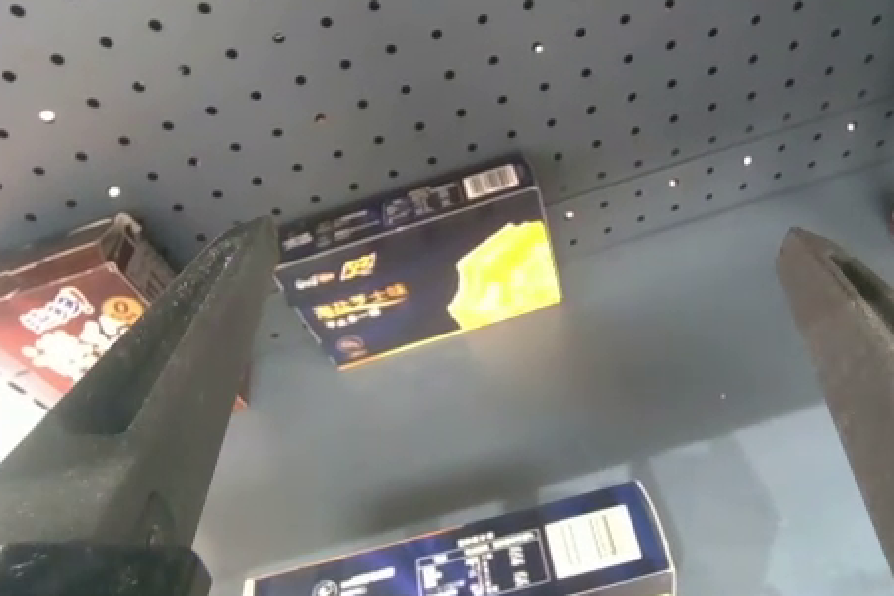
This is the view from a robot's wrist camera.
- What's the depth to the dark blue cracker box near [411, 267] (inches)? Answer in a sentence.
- The dark blue cracker box near [411, 267] has a depth from the camera of 15.5 inches.
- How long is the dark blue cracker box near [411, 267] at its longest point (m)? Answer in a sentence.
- Measured end to end, the dark blue cracker box near [411, 267] is approximately 0.162 meters.
